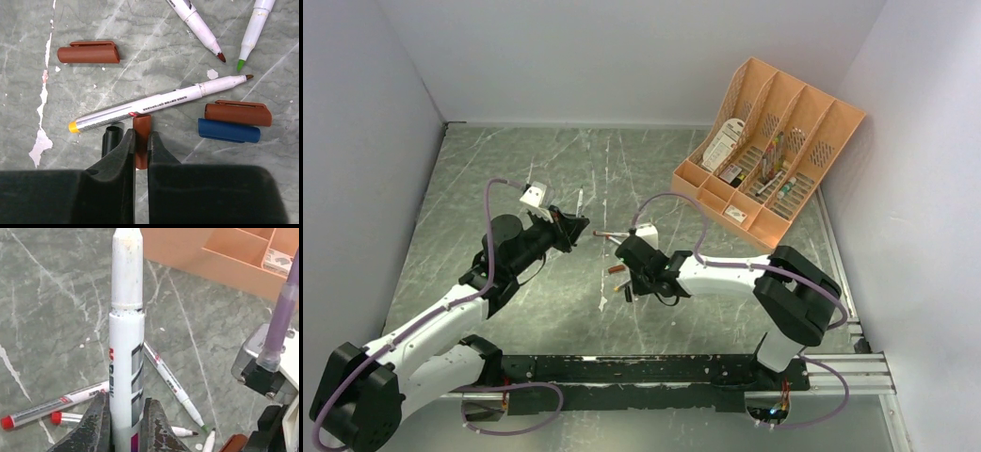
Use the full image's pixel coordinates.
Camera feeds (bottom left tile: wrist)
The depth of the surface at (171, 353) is 42 centimetres.
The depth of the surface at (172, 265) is 49 centimetres.
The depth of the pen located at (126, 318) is 11 centimetres.
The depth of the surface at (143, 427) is 11 centimetres.
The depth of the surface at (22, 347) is 36 centimetres.
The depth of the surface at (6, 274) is 40 centimetres.
